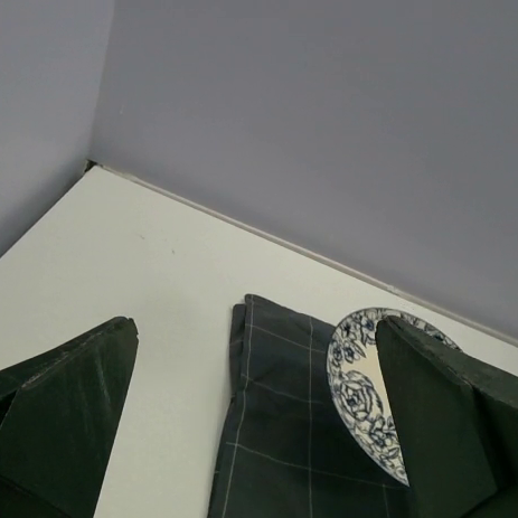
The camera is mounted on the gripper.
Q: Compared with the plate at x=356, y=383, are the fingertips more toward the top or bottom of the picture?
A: top
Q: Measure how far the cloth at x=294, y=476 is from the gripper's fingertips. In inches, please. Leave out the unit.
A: 15.1
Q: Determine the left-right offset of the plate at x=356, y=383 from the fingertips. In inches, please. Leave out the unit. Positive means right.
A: +3.5
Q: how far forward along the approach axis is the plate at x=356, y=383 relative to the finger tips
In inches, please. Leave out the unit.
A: 4.4
